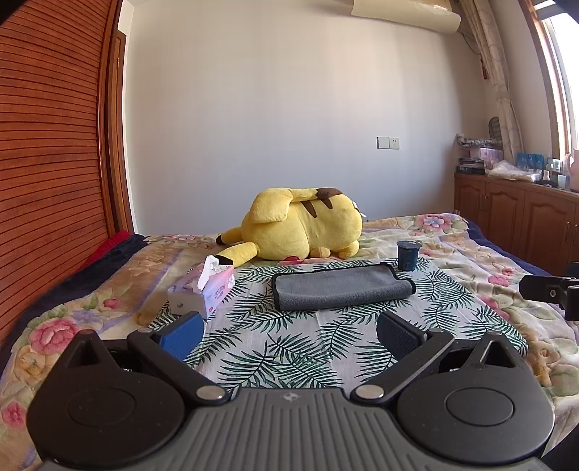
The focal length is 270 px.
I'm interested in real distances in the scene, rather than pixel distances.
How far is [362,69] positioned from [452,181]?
3.526 feet

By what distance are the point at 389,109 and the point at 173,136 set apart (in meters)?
1.518

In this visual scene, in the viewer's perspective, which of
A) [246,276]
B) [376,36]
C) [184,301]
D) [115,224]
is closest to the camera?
[184,301]

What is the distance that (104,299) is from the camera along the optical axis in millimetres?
520

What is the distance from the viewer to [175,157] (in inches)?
65.93

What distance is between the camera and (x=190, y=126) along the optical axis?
1.611 metres

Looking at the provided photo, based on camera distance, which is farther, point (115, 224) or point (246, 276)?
point (115, 224)

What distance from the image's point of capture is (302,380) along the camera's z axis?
320 mm

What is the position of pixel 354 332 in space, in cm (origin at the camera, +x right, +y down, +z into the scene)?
(10.1, 13.4, 42.2)

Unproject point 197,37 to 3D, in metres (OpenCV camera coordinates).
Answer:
(-0.683, -1.531, 1.390)

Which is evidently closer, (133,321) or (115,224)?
(133,321)

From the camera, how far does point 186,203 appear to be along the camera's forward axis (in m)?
1.785

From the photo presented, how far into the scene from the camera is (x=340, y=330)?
1.410 feet

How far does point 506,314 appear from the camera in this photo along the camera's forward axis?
16.92 inches

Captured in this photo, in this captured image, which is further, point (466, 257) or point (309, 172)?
point (309, 172)

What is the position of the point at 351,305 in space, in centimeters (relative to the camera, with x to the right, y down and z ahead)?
(11.5, 10.6, 50.5)

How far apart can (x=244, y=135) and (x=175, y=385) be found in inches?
71.05

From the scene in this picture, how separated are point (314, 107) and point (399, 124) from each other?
0.614 meters

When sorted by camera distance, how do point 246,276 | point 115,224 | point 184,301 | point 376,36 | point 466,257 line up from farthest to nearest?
point 376,36
point 115,224
point 466,257
point 246,276
point 184,301

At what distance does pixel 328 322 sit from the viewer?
1.494ft

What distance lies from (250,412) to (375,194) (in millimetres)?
1899

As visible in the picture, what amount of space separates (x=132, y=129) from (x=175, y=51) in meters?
0.661

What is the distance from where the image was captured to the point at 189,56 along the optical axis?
143.8cm
